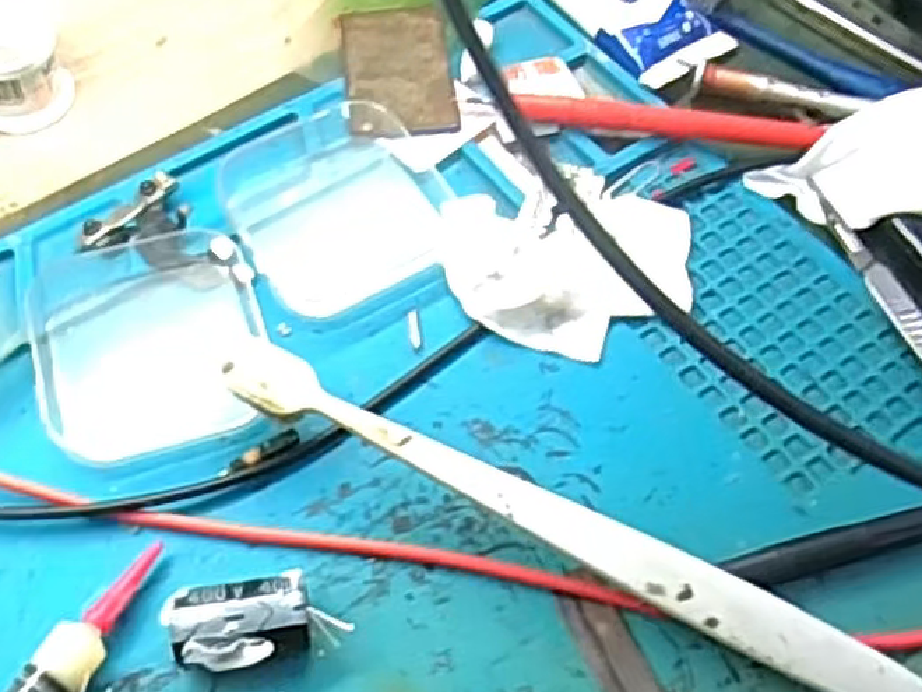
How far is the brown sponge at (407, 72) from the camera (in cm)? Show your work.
Opposite edges: (395, 9), (409, 135)
Physical size ≈ 4.4 cm
Apparent size = √((409 − 395)² + (135 − 9)²) = 127 px
Focal length ≈ 990 px
Distance from the camera = focal length × physical size ÷ apparent size = 990 × 4.4 ÷ 127 = 34.3 cm
